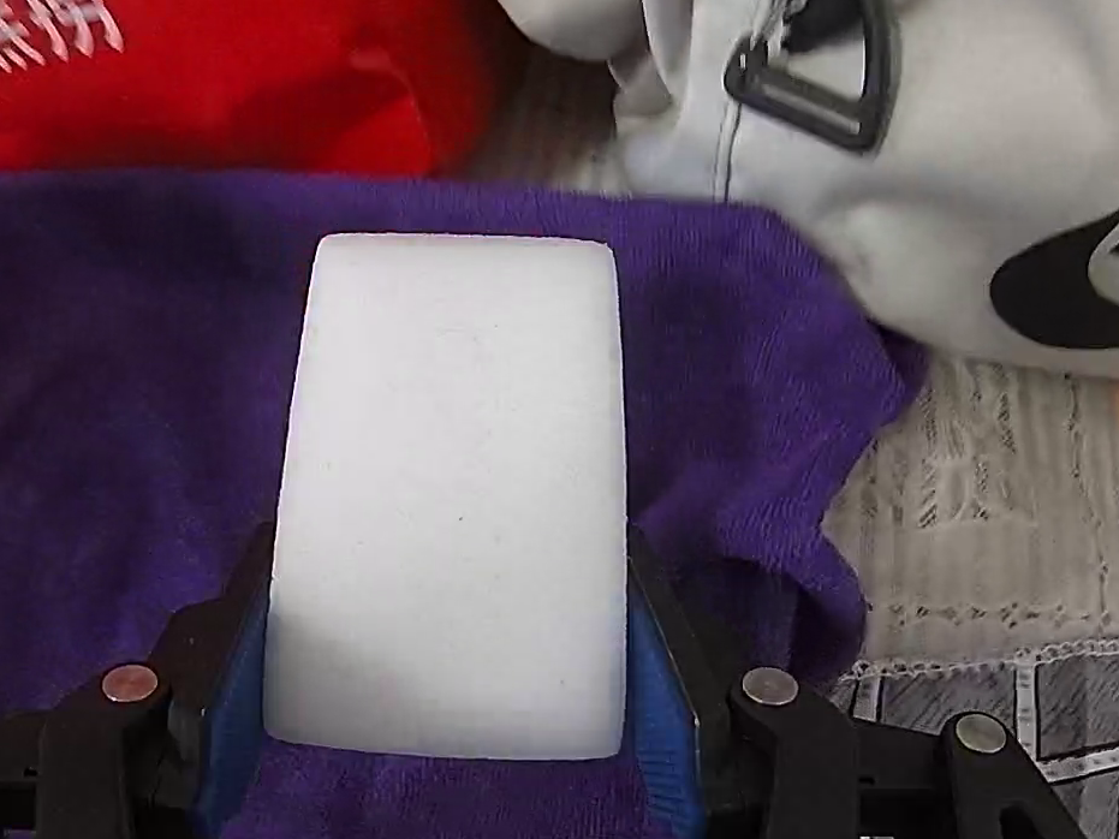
The white sponge block is approximately 49 mm in width.
From the look of it, the white sponge block is 99 mm from the camera.
